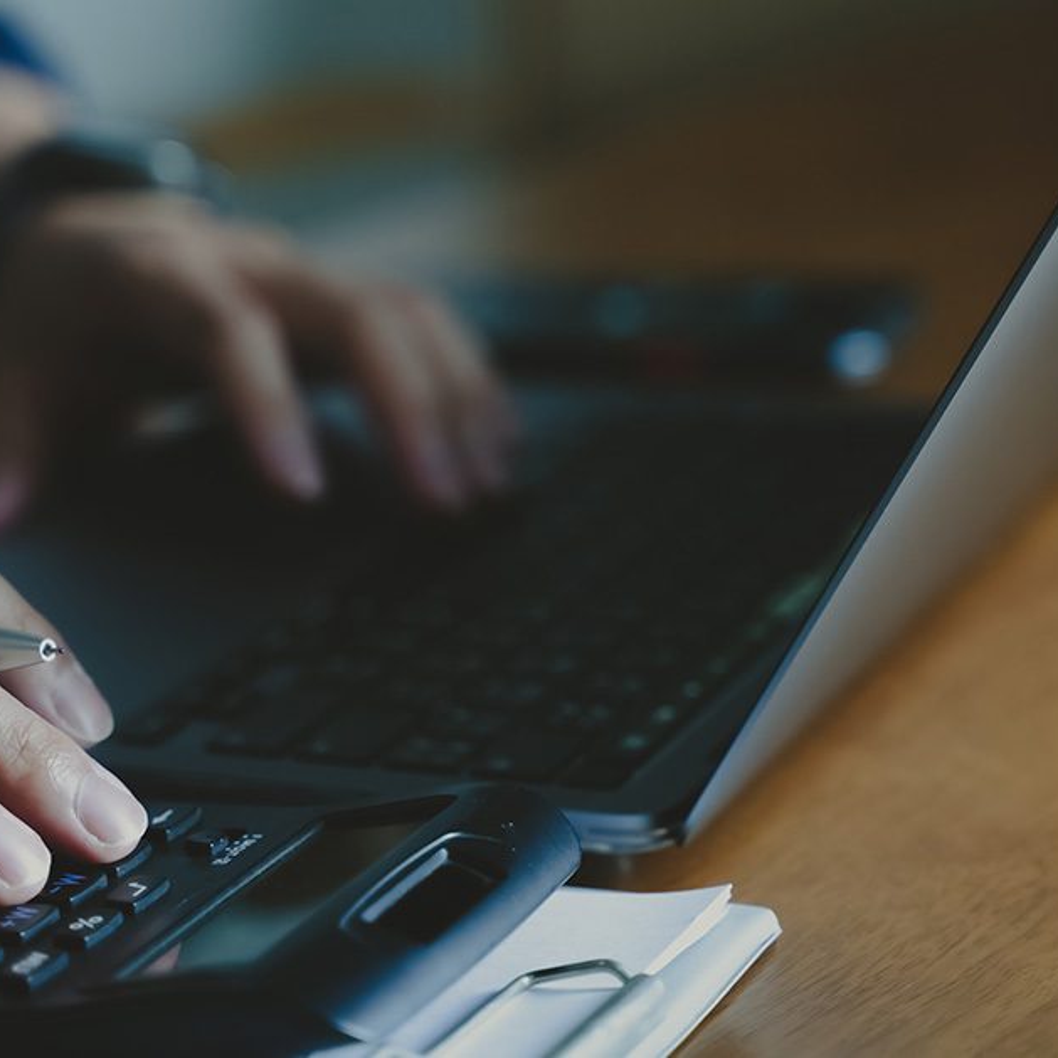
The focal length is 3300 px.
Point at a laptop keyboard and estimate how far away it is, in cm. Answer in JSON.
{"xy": [559, 609], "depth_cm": 65.9}
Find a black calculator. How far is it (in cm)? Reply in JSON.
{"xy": [115, 937], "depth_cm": 50.6}
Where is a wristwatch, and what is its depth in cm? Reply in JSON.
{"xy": [79, 175], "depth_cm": 89.6}
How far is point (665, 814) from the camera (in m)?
0.557
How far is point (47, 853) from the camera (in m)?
0.523
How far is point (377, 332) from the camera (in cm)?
79.7
